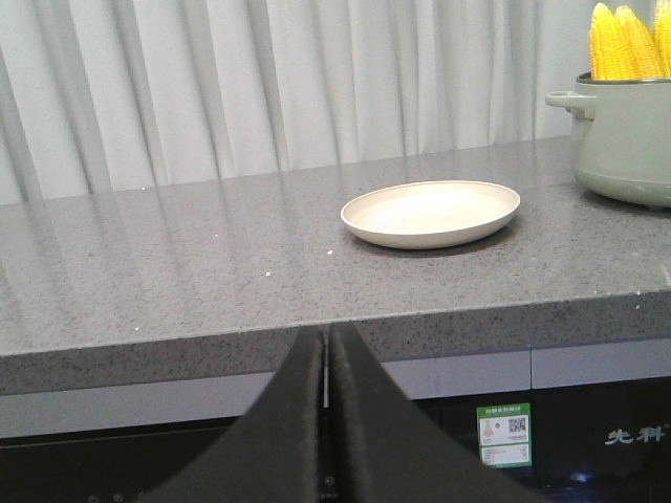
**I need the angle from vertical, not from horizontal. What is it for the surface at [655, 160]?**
3 degrees

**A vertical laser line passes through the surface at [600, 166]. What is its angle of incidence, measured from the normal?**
90 degrees

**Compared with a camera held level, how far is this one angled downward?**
21 degrees

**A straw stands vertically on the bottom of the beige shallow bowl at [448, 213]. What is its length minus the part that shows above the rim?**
2.2cm

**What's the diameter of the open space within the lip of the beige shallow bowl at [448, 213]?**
18.7cm

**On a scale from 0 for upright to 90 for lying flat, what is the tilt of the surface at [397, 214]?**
82 degrees

